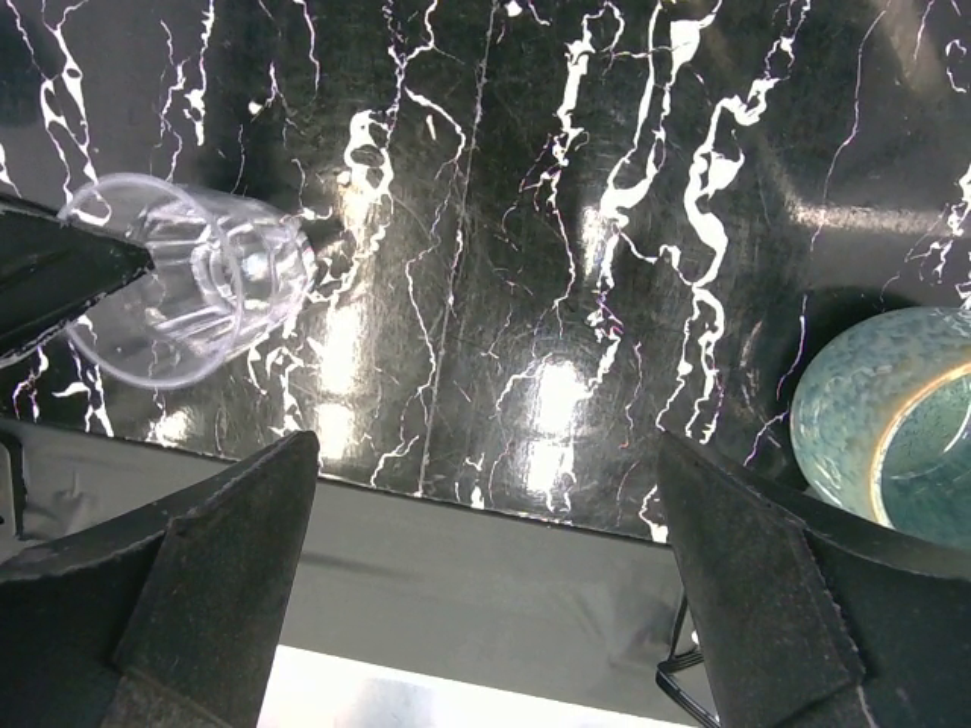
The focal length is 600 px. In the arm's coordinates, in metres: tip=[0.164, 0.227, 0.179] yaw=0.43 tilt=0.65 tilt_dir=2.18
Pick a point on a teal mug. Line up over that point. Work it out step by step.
Teal mug: at (882, 405)
Going straight down, the gripper lands at: (531, 334)
Offset right in the picture ≈ 0.140 m
Offset up in the picture ≈ -0.014 m
Picture right, in the arm's axes = (cos(yaw), sin(yaw)) = (cos(0.43), sin(0.43)) = (0.909, 0.417)
Picture up, in the arm's axes = (-sin(yaw), cos(yaw)) = (-0.417, 0.909)
Move = offset right · picture right + offset up · picture up = 0.140 · (0.909, 0.417) + (-0.014) · (-0.417, 0.909) = (0.133, 0.046) m
Goal = tip + move = (0.164, 0.227) + (0.133, 0.046) = (0.297, 0.273) m
Length of the move = √(0.133² + 0.046²) = 0.141 m
Already lined up (within 0.02 m)? 0.141 ≥ 0.02, so no
